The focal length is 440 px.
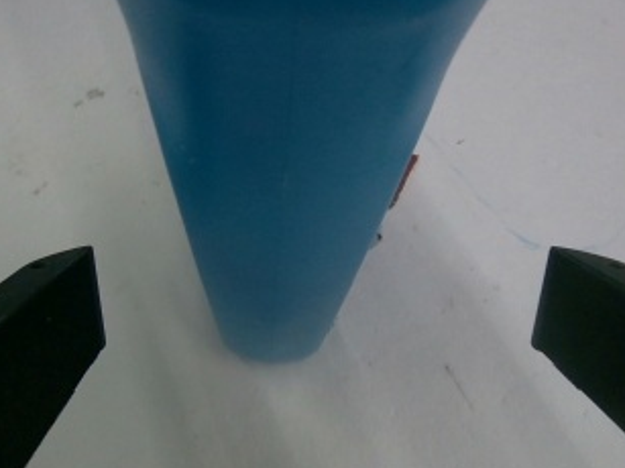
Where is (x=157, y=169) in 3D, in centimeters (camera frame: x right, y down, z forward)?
(-7.3, -3.0, 20.2)

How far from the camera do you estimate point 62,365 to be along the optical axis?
0.250 ft

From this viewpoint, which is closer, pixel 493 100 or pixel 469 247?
pixel 469 247

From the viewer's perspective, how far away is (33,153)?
19.9cm

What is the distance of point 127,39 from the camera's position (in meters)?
0.236

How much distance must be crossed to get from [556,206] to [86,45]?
25.4 centimetres

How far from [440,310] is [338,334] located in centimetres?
4.4

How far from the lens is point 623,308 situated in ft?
0.256

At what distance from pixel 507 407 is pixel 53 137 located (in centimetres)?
23.0

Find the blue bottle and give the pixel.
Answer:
(294, 176)

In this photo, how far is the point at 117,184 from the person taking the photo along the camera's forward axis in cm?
19.6

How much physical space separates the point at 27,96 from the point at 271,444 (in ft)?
0.665

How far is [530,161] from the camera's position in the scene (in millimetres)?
226

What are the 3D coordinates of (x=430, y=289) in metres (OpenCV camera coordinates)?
(0.049, 0.023, 0.190)

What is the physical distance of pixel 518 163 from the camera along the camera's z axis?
0.225 meters

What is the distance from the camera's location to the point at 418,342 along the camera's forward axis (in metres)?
0.179

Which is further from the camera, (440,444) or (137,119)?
(137,119)

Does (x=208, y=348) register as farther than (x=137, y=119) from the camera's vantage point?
No
